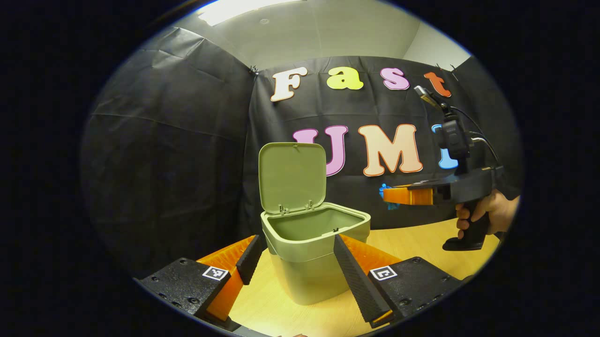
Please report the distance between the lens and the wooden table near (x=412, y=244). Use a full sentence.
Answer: The distance between the lens and the wooden table near (x=412, y=244) is 16.6 inches.
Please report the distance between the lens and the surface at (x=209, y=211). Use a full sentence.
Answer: The distance between the lens and the surface at (x=209, y=211) is 22.6 inches.
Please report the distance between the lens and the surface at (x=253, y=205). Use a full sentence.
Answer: The distance between the lens and the surface at (x=253, y=205) is 34.9 inches.
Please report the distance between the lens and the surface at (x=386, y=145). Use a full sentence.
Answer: The distance between the lens and the surface at (x=386, y=145) is 25.9 inches.
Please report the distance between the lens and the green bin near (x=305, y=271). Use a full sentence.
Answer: The distance between the lens and the green bin near (x=305, y=271) is 8.2 inches.
